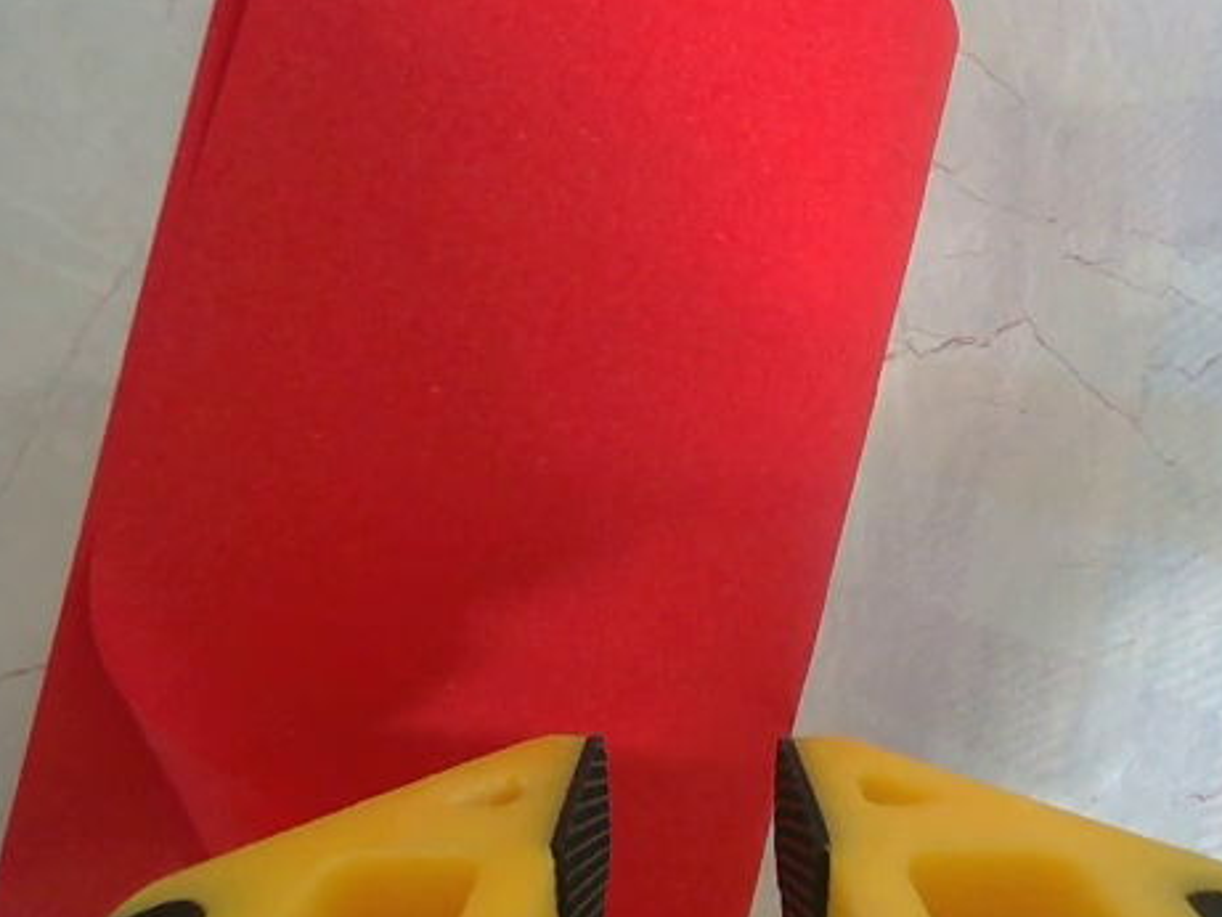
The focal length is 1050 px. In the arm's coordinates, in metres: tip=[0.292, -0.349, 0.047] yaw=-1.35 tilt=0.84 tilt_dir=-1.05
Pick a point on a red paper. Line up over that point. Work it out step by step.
Red paper: at (489, 425)
Where the gripper would land: (502, 687)
Offset right in the picture ≈ -0.001 m
Offset up in the picture ≈ 0.029 m
Picture right, in the arm's axes = (cos(yaw), sin(yaw)) = (cos(-1.35), sin(-1.35)) = (0.219, -0.976)
Picture up, in the arm's axes = (-sin(yaw), cos(yaw)) = (0.976, 0.219)
Move = offset right × picture right + offset up × picture up = -0.001 × (0.219, -0.976) + 0.029 × (0.976, 0.219) = (0.028, 0.007) m
New position = tip + move = (0.292, -0.349) + (0.028, 0.007) = (0.320, -0.342) m
Distance to move = √(0.028² + 0.007²) = 0.029 m
Lined up before the move (within 0.02 m)? 0.029 ≥ 0.02, so no
